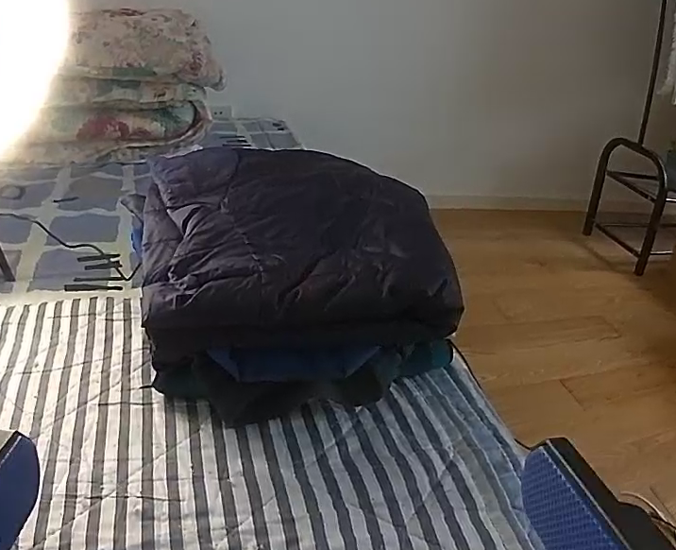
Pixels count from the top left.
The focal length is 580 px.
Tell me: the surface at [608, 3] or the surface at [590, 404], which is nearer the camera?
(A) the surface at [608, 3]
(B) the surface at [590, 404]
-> B
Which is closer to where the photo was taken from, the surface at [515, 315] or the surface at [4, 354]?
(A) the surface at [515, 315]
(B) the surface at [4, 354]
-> B
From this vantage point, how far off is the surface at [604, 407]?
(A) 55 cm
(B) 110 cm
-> B
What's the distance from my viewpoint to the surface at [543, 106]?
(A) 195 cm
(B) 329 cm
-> A
